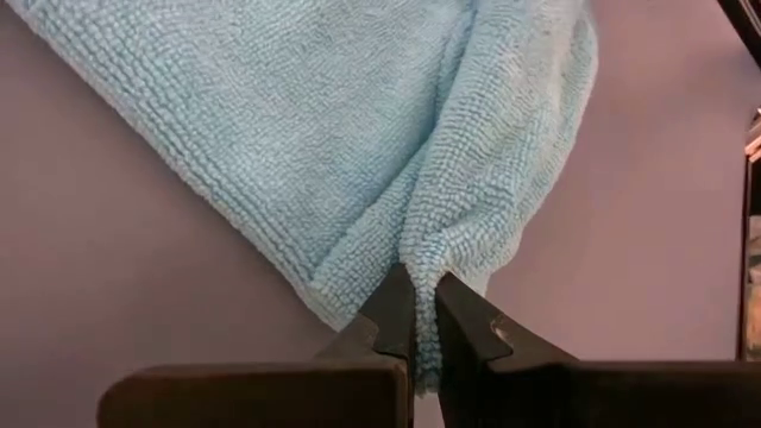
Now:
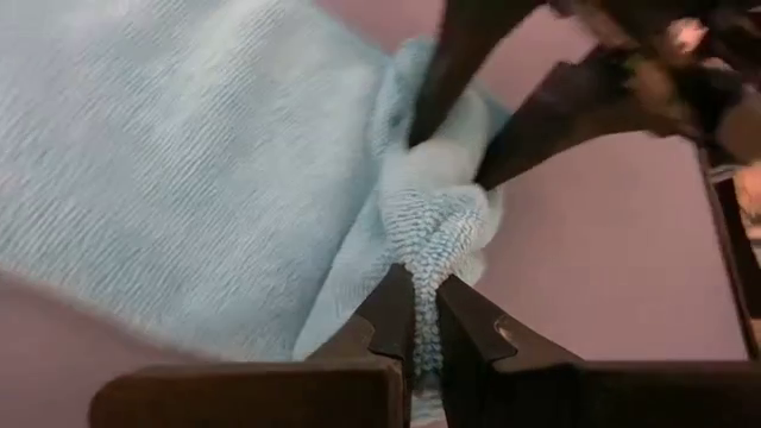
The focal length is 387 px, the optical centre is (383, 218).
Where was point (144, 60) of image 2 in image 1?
out of view
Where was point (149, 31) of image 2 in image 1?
out of view
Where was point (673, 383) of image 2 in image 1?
on the gripper
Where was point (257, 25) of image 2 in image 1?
out of view
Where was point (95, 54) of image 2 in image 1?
out of view
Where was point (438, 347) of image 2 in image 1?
on the gripper
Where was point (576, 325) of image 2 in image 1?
hidden
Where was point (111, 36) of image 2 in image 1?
out of view
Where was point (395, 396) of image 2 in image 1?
on the gripper
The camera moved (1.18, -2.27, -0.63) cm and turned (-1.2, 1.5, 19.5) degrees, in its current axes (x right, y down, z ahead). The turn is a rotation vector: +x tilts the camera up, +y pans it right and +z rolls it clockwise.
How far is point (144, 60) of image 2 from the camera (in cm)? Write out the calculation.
Same point in image 1: out of view, so can't triangulate
Estimated depth ~ 13.6 cm
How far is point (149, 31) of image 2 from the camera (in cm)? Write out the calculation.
Same point in image 1: out of view, so can't triangulate
Estimated depth ~ 13.9 cm
